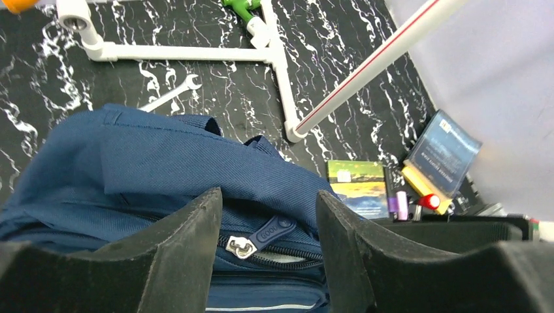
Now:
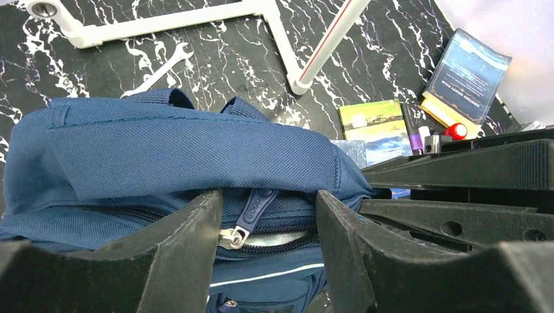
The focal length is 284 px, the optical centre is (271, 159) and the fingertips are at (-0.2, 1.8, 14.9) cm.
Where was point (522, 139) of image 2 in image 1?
[488, 220]
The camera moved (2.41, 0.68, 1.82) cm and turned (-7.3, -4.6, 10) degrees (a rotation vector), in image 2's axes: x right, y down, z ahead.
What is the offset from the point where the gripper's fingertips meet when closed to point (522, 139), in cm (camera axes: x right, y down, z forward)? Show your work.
Same point in image 1: (488, 220)
Lens distortion: small
Without the rotation = (488, 220) rotated by (7.3, 4.6, -10) degrees = (528, 143)
Shift in x = 528 − 522 = 6 px, too small to triangulate
Depth ≈ 14.1 cm
Right of the camera ≈ 12.7 cm
Down from the camera ≈ -1.0 cm
From the fingertips = (right, down, depth) − fingertips = (12.7, -1.0, 14.1) − (-0.2, 1.8, 14.9) = (12.9, -2.8, -0.8) cm
Would the fingertips close on that exact spot? no
